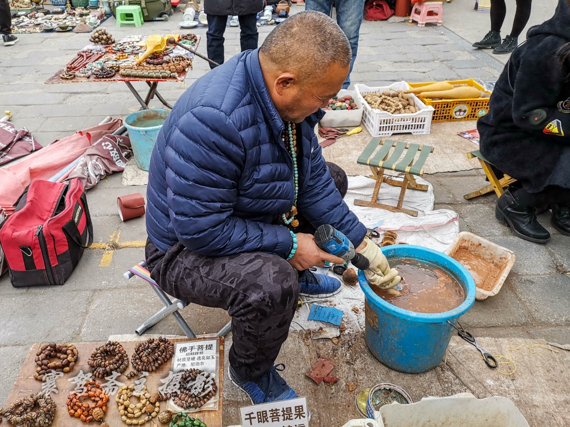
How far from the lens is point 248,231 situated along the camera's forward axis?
2.03m

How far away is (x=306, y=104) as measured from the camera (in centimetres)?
191

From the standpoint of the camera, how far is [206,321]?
2.86 metres

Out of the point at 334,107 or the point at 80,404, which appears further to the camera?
the point at 334,107

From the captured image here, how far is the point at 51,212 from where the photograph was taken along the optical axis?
3234 mm

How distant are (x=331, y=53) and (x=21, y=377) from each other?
6.68ft

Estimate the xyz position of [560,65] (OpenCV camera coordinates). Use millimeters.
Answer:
(1824, -983, 2891)

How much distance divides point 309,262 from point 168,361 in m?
0.86

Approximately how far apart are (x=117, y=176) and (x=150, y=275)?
2528 millimetres

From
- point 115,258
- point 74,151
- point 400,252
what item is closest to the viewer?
point 400,252

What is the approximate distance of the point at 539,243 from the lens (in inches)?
139

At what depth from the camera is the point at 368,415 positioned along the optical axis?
7.27 feet

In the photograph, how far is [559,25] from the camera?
291cm

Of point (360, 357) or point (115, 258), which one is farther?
point (115, 258)

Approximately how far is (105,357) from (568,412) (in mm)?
2390

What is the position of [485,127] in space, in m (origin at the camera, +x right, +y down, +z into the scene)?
(1.65, -0.71, 3.60)

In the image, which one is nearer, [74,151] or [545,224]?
[545,224]

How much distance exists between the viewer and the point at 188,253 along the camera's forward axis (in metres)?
2.08

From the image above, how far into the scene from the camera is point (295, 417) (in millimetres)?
1843

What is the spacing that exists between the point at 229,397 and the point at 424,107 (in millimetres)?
3936

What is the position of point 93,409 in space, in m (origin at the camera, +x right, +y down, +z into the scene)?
(-0.84, 0.86, 1.92)

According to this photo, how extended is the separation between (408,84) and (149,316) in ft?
14.3

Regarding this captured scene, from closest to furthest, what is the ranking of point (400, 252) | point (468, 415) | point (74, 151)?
point (468, 415), point (400, 252), point (74, 151)
